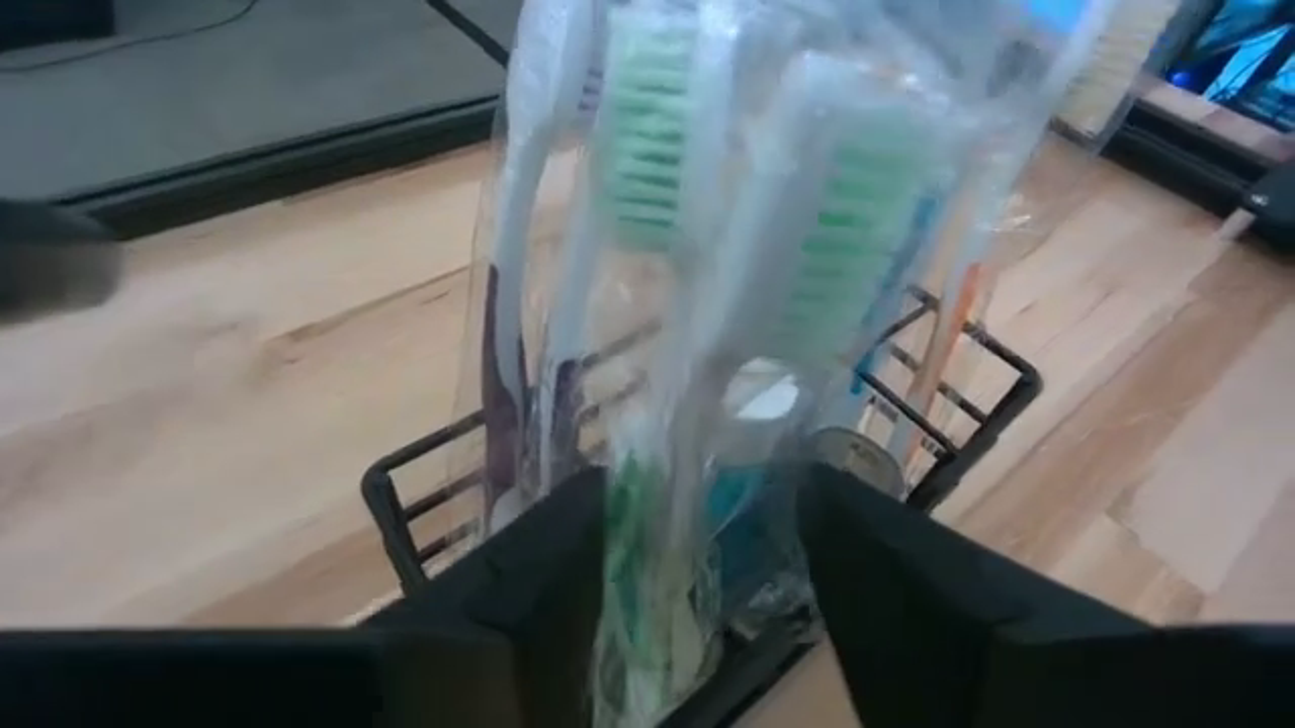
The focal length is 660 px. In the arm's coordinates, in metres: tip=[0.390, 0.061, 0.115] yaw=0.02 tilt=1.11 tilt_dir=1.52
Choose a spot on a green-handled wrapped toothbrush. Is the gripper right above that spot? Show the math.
Green-handled wrapped toothbrush: at (652, 508)
Going straight down, the gripper lands at: (712, 484)
Offset right in the image ≈ -0.011 m
Offset up in the image ≈ -0.010 m
Image right, in the arm's axes = (cos(yaw), sin(yaw)) = (cos(0.02), sin(0.02)) = (1.000, 0.020)
Image up, in the arm's axes = (-sin(yaw), cos(yaw)) = (-0.020, 1.000)
Move = offset right × image right + offset up × image up = -0.011 × (1.000, 0.020) + (-0.010) × (-0.020, 1.000) = (-0.011, -0.010) m
Goal = tip + move = (0.390, 0.061) + (-0.011, -0.010) = (0.379, 0.051) m
Length of the move = √((-0.011)² + (-0.010)²) = 0.015 m
Lined up (within 0.02 m)? 0.015 < 0.02, so yes
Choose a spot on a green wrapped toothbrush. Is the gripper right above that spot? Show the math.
Green wrapped toothbrush: at (644, 547)
Going straight down, the gripper lands at: (712, 484)
Offset right in the image ≈ -0.011 m
Offset up in the image ≈ -0.013 m
Image right, in the arm's axes = (cos(yaw), sin(yaw)) = (cos(0.02), sin(0.02)) = (1.000, 0.020)
Image up, in the arm's axes = (-sin(yaw), cos(yaw)) = (-0.020, 1.000)
Move = offset right × image right + offset up × image up = -0.011 × (1.000, 0.020) + (-0.013) × (-0.020, 1.000) = (-0.011, -0.013) m
Goal = tip + move = (0.390, 0.061) + (-0.011, -0.013) = (0.379, 0.048) m
Length of the move = √((-0.011)² + (-0.013)²) = 0.017 m
Lined up (within 0.02 m)? 0.017 < 0.02, so yes
